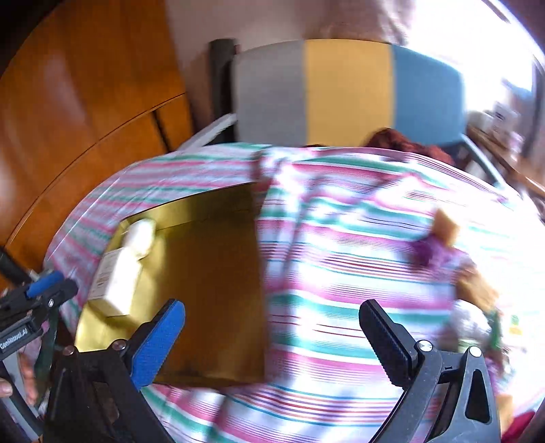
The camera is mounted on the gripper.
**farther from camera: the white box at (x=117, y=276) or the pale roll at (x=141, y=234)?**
pale roll

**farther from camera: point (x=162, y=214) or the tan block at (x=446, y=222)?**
point (x=162, y=214)

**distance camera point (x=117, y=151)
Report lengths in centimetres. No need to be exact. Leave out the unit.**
79

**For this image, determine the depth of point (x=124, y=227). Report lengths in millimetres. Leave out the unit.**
330

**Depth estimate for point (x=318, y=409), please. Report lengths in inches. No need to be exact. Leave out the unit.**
6

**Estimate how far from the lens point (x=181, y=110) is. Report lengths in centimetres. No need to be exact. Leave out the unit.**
111

